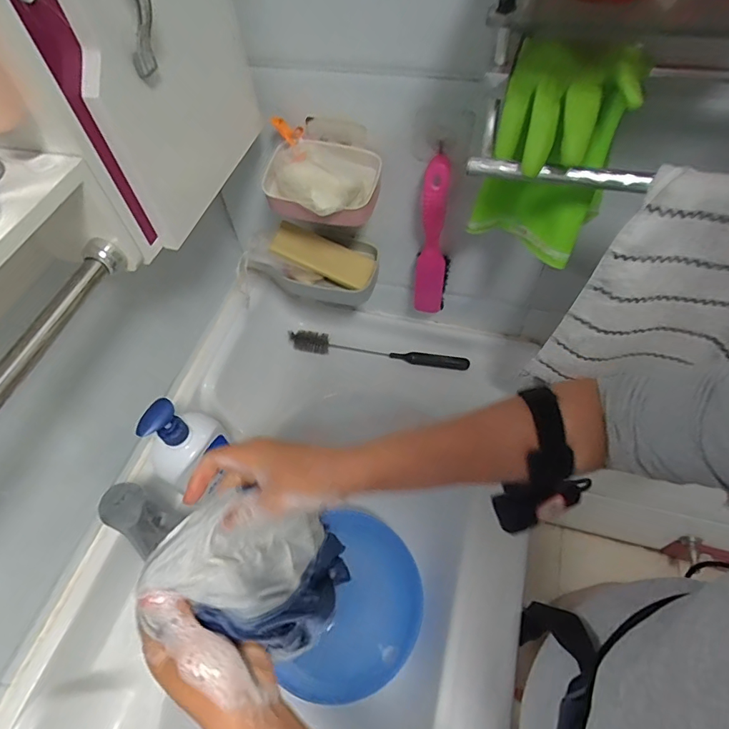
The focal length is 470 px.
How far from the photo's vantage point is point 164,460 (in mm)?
556

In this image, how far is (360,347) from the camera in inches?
30.09

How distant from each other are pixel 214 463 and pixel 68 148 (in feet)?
0.783

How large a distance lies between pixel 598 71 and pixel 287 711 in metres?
0.520

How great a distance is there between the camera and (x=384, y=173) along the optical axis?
0.551 m

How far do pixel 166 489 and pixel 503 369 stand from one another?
0.486 meters

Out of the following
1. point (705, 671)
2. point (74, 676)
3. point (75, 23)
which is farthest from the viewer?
point (74, 676)

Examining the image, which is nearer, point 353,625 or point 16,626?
point 16,626

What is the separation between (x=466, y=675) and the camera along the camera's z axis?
53.1 cm

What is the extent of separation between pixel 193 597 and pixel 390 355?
0.493m

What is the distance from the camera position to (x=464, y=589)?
558 mm

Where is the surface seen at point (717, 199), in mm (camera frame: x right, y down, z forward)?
(276, -129, 367)

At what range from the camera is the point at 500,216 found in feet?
1.584

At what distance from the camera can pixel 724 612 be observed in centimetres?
24.4

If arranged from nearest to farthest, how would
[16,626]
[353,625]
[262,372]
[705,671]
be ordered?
1. [705,671]
2. [16,626]
3. [353,625]
4. [262,372]

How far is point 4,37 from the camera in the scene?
0.873 ft

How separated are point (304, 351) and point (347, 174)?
333 mm

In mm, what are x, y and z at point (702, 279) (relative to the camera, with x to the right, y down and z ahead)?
(305, -76, 424)

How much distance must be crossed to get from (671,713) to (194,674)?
0.272 metres

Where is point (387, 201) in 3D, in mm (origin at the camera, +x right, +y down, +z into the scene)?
(28, -204, 590)

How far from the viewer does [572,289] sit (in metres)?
0.636

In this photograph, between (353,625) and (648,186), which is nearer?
(648,186)

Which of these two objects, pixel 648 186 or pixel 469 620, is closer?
pixel 648 186
